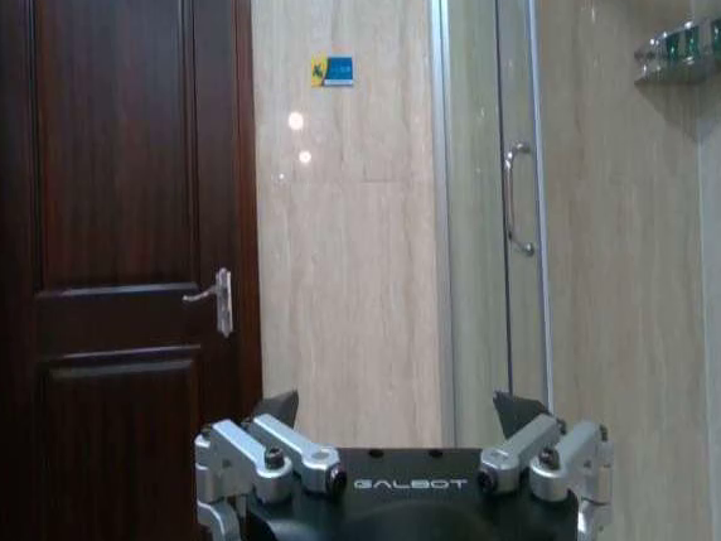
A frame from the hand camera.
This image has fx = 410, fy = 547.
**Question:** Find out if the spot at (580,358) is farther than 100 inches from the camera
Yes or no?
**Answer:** no

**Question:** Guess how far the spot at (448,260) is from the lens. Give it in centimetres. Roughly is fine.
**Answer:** 118 centimetres

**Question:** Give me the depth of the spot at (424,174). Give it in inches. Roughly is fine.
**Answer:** 48 inches

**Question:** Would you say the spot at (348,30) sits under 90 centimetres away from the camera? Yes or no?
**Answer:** no

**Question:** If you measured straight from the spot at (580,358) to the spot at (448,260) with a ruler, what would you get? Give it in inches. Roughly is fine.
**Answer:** 19 inches

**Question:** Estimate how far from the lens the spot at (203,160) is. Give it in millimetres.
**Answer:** 1245 millimetres

